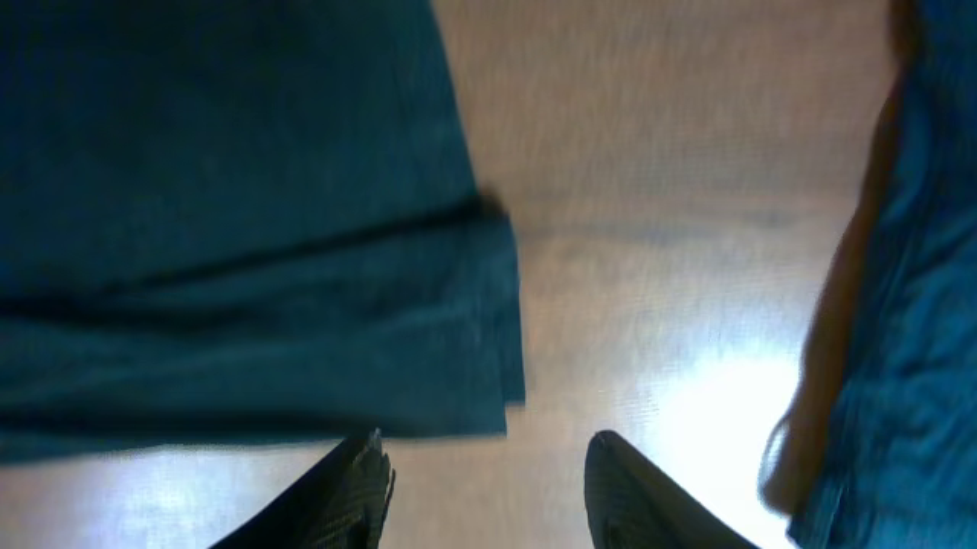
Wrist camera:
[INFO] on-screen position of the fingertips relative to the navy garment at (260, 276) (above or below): Below
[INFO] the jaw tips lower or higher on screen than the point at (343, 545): Higher
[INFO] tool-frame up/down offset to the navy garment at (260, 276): Down by 32 millimetres
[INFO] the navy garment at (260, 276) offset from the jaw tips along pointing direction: 149 millimetres
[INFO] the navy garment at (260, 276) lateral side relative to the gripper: Left
